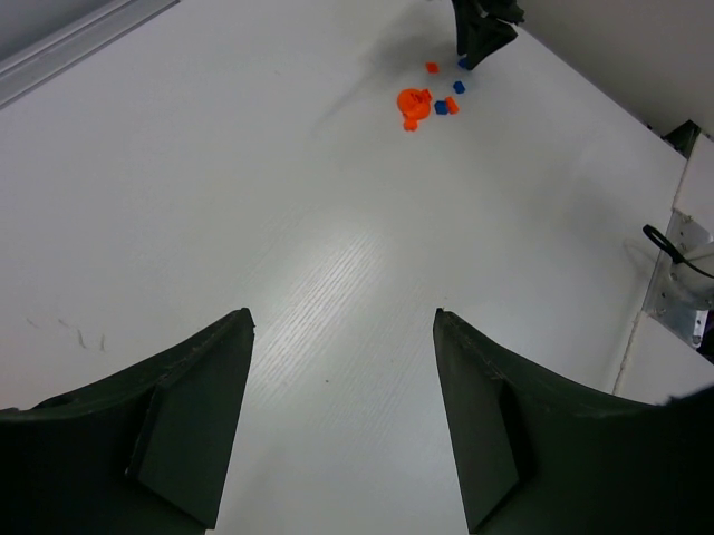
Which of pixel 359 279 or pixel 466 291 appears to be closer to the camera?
pixel 359 279

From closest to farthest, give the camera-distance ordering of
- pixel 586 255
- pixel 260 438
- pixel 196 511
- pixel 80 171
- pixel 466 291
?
pixel 196 511
pixel 260 438
pixel 80 171
pixel 466 291
pixel 586 255

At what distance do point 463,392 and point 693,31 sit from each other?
818mm

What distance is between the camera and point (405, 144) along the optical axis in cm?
54.9

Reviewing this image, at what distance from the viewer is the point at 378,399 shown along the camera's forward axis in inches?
16.76

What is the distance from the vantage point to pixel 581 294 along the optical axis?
21.51 inches

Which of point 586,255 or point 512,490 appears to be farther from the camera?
point 586,255

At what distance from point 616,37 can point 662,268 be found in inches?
15.51

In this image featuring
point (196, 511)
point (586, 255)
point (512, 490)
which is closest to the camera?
point (512, 490)

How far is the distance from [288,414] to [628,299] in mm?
458

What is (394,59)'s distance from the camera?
59.6 cm

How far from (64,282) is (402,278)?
322 mm

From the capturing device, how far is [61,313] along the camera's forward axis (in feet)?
1.222

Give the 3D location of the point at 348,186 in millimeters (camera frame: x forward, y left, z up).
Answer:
(502, 15, 93)

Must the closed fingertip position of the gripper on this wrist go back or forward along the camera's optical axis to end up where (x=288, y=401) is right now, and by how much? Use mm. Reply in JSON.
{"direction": "forward", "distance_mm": 251}

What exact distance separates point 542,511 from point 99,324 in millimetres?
401

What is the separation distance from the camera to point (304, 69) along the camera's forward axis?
0.544m

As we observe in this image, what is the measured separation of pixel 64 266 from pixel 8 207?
7.6cm

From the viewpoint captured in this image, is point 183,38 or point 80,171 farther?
point 183,38

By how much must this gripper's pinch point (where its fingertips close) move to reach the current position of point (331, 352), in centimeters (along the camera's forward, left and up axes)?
(27.9, 2.2, -6.5)

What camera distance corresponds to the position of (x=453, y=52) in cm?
63.6

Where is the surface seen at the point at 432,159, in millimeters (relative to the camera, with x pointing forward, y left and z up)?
(553, -90, 137)

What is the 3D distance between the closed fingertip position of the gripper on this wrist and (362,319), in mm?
303

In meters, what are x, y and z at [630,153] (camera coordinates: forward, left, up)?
(0.675, -0.420, 0.179)

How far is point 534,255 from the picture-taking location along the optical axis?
1.791 feet

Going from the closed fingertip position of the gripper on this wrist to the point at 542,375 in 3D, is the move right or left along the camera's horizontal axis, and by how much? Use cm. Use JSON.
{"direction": "right", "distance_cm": 4.4}

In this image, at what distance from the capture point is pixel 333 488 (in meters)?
0.386
